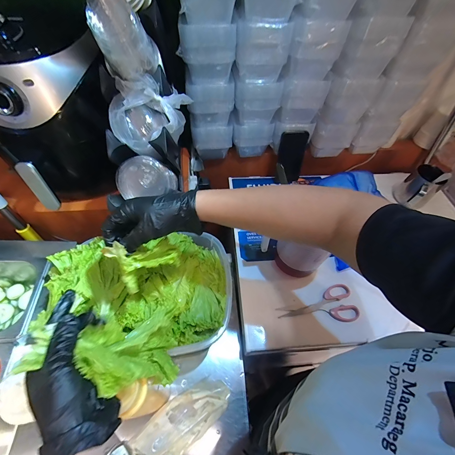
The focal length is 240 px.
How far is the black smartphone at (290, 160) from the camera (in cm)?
74.4
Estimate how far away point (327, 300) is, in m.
0.55
